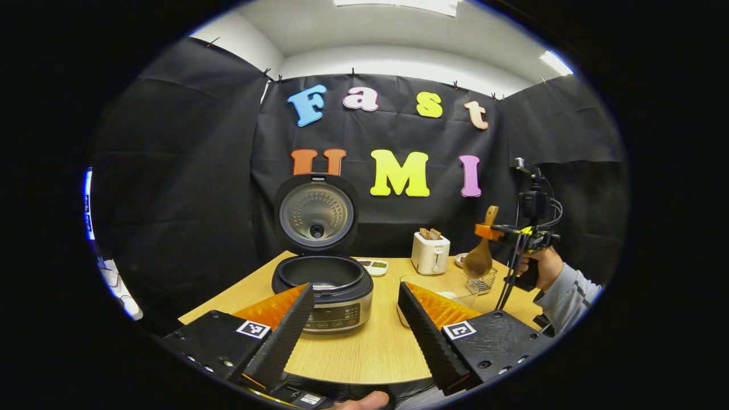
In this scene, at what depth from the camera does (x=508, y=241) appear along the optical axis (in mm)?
219

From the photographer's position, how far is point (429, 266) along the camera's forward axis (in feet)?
2.135

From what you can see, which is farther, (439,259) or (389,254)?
(389,254)

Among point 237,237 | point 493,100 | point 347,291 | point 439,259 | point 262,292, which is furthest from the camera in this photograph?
point 493,100

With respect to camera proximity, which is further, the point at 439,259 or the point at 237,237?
the point at 237,237

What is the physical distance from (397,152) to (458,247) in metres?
0.782

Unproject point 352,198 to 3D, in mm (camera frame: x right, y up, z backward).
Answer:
(-30, 21, -462)

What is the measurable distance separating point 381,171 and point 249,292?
0.933 m

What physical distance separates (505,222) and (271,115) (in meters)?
1.798

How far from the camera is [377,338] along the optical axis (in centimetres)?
30.8

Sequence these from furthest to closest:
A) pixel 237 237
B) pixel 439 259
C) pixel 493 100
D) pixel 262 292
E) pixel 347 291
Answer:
pixel 493 100
pixel 237 237
pixel 439 259
pixel 262 292
pixel 347 291

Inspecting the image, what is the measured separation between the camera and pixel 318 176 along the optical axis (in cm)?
42.4

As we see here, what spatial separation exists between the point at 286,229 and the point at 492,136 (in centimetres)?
141.6

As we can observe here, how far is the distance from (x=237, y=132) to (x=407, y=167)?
1048 millimetres

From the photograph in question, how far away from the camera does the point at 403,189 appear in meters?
1.030

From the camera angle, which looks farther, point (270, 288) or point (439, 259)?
point (439, 259)

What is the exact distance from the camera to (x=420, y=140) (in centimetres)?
103.2

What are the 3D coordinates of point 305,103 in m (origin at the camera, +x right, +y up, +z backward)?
(-0.387, 0.770, -0.977)

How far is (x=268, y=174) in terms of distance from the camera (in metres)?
0.951

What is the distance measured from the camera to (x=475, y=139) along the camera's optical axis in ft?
3.317

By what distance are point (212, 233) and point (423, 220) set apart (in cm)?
117.6

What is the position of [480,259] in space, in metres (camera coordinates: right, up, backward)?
(0.274, -0.143, -0.344)

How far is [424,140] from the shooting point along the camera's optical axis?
40.65 inches
